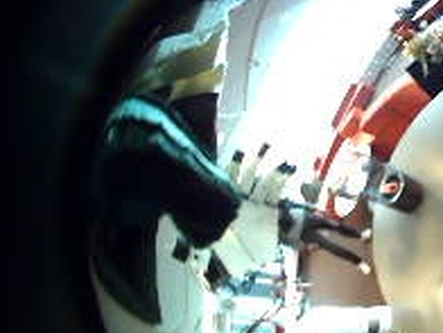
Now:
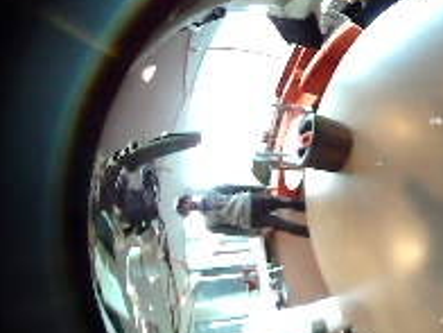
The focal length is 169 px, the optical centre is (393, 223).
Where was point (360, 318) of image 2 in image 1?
[410, 321]
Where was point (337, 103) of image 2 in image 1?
[410, 161]
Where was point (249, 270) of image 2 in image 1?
[278, 280]
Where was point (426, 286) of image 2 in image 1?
out of view
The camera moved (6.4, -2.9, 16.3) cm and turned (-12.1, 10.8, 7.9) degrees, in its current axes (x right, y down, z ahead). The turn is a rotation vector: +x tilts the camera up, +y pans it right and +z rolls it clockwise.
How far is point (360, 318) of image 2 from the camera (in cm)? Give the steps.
Same point in image 1: (410, 321)
Lens distortion: too large to triangulate
Depth ≈ 34.2 cm
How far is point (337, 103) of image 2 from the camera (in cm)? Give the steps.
Same point in image 1: (410, 161)
Lens distortion: too large to triangulate
Depth ≈ 38.8 cm
